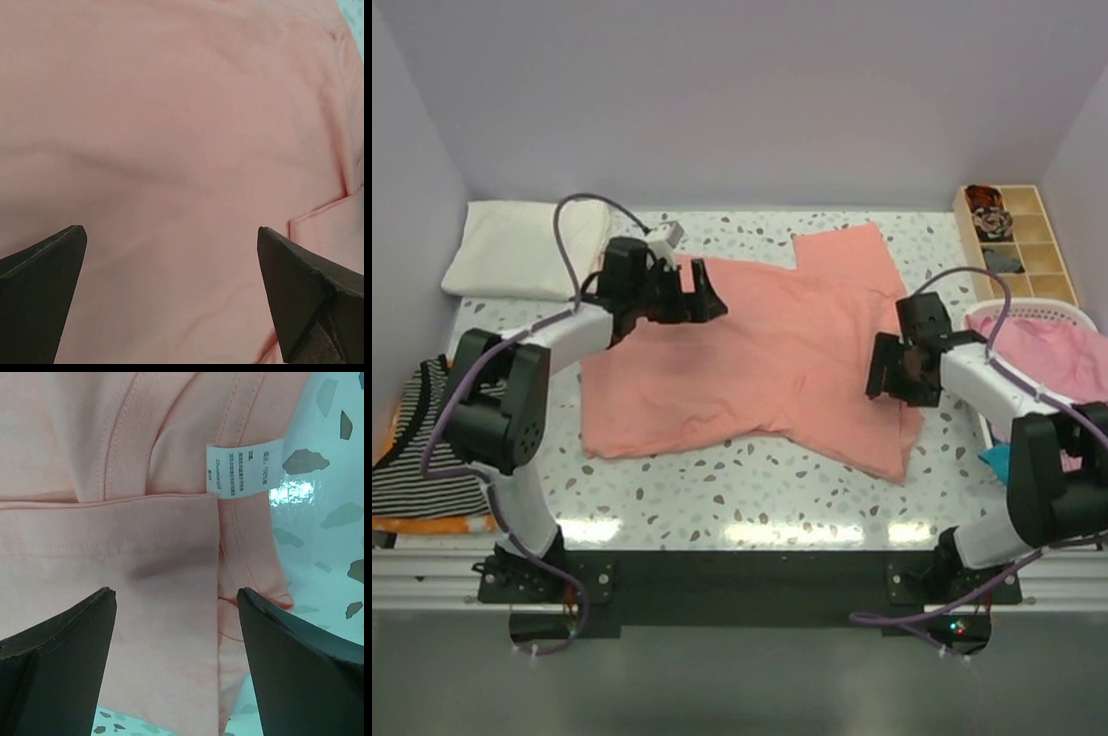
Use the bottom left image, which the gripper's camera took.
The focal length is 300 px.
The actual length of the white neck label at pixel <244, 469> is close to 3.5 cm.
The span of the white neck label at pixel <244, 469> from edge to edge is 2.4 cm.
